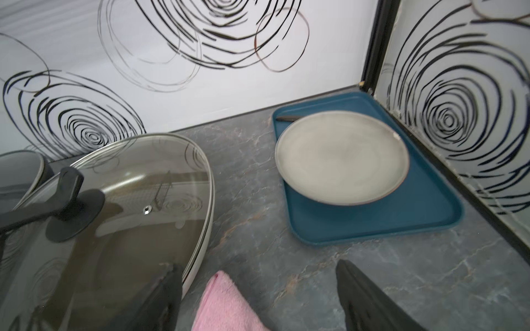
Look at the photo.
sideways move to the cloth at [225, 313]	37 mm to the left
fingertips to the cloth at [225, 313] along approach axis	45 mm
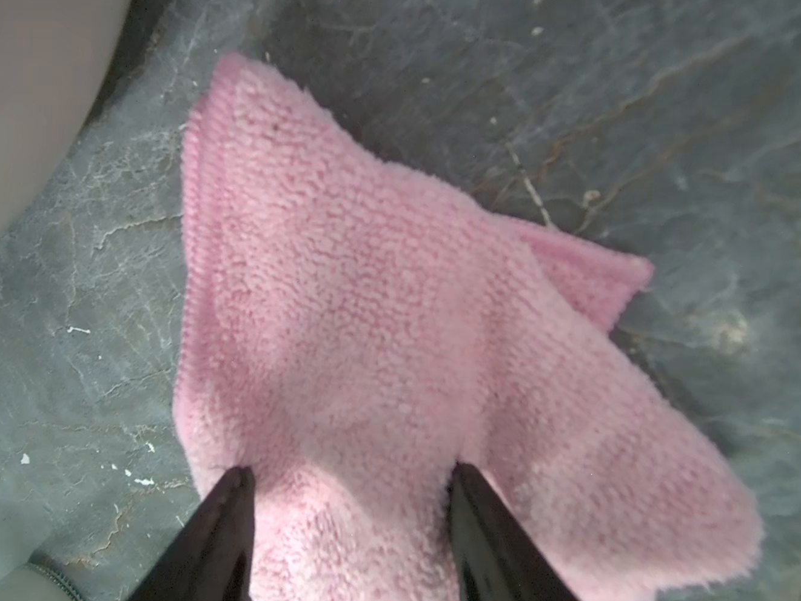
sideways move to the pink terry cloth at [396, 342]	9 mm to the right
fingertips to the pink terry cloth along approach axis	10 mm
